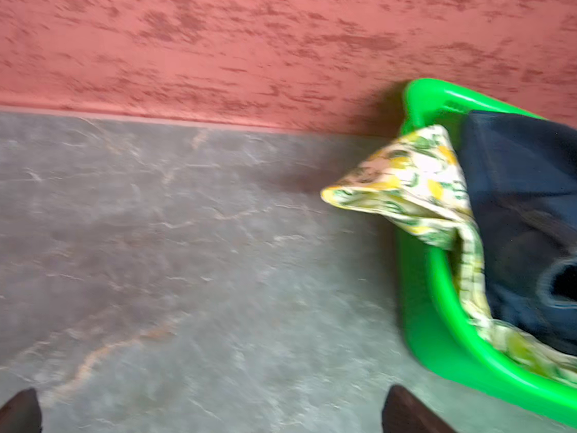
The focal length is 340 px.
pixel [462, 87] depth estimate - 57.0 centimeters.
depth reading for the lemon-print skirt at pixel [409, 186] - 31.4 centimeters.
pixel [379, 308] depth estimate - 39.1 centimeters.
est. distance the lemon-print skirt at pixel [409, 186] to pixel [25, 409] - 29.5 centimeters.
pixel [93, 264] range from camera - 28.8 centimeters.
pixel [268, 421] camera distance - 28.3 centimeters.
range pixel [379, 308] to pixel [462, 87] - 35.5 centimeters.
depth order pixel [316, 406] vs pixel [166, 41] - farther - Pixel [166, 41].
